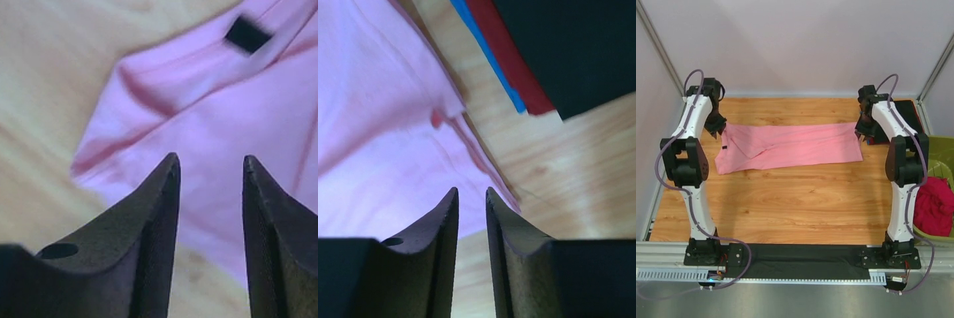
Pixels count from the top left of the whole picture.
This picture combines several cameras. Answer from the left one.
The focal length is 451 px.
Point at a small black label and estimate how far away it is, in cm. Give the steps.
Position in the image: (245, 35)
Edges: (231, 25), (262, 47)
Apparent size = sqrt((262 - 231)^2 + (47 - 25)^2) = 38 px
Actual size: about 2.0 cm
Distance = focal length * actual size / apparent size = 451 * 2.0 / 38 = 23.7 cm
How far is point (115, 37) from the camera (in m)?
0.240
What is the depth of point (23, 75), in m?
0.254
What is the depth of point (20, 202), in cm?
30.1
